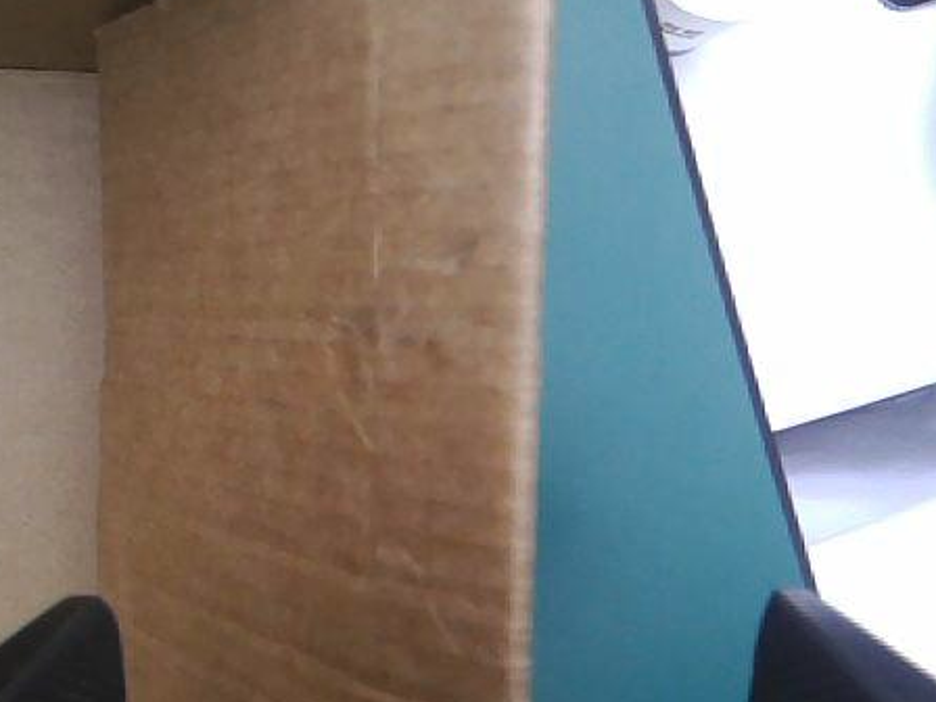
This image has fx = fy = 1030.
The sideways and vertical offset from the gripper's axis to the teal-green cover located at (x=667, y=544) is 4.8 centimeters right and 2.7 centimeters down.
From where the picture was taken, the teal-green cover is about 20.6 centimeters away.
